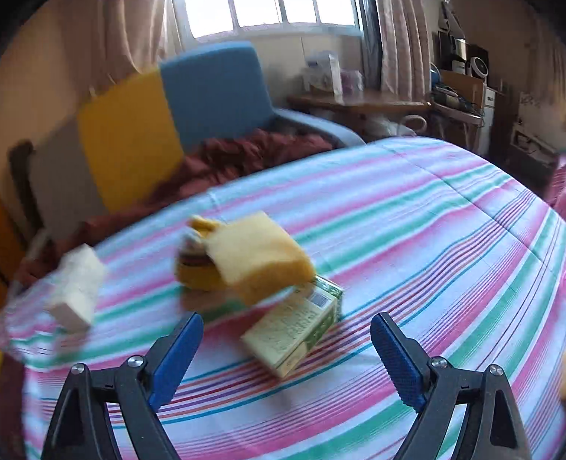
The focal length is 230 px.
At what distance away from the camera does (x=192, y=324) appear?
0.321ft

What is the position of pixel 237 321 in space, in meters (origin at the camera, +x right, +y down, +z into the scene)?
(-0.037, 0.073, 0.171)

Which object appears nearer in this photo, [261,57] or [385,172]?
[385,172]

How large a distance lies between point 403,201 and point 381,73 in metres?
1.356

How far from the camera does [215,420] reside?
10.7 centimetres

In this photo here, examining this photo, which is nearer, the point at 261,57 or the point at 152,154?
the point at 152,154

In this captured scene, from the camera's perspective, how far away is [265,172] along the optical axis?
37.4 cm

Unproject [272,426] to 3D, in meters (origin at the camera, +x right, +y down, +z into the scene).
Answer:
(-0.007, 0.121, 0.102)

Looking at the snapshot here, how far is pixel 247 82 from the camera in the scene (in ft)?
2.398

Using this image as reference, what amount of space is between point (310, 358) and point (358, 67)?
1577mm

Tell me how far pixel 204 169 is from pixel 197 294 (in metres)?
0.339

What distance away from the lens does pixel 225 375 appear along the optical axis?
13.5 centimetres

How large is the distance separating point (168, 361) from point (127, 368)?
0.017 m

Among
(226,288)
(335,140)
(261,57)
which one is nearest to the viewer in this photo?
(226,288)

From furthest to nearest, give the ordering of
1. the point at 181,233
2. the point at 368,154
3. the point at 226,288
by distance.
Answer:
the point at 368,154 > the point at 181,233 > the point at 226,288

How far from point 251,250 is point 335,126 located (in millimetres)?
547

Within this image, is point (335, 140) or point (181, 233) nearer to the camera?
point (181, 233)

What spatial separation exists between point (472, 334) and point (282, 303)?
15.3 cm

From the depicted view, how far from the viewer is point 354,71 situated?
102.6 cm

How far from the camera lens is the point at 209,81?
0.680m

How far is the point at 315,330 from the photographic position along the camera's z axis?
0.133 meters

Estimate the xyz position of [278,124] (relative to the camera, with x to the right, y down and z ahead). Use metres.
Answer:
(-0.017, -0.399, 0.801)

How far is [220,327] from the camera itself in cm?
16.8
